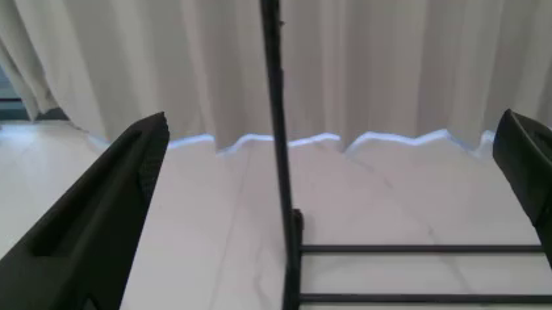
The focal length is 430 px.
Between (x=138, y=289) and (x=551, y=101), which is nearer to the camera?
(x=138, y=289)

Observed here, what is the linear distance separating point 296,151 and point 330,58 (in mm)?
333

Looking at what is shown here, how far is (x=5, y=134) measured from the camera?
161.3 centimetres

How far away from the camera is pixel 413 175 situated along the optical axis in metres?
1.294

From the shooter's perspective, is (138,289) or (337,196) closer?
(138,289)

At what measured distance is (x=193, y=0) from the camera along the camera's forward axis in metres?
1.221

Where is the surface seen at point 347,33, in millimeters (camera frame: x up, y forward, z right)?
(357, 1230, 214)

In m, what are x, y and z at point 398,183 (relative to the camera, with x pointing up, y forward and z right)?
(-0.085, 1.270, 0.373)

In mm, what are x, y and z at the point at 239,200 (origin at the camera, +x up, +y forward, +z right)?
(-132, 1256, -100)

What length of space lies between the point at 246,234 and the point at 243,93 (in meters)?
0.494

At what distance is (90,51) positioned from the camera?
1358 mm

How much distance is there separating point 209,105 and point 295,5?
419mm

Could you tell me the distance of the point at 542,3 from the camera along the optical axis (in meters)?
1.128

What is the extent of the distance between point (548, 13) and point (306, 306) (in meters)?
1.023

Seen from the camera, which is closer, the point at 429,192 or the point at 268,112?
the point at 429,192

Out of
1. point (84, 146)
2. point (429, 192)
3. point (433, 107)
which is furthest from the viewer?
point (84, 146)

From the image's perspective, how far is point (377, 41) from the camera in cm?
127.4

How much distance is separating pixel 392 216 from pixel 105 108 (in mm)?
999

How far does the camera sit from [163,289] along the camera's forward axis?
1013 mm

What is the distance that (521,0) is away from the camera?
1132mm

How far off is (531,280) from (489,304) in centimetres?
13.4

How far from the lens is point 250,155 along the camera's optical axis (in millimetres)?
1439

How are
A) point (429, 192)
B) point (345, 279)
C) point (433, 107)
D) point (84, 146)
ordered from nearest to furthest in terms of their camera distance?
1. point (345, 279)
2. point (429, 192)
3. point (433, 107)
4. point (84, 146)
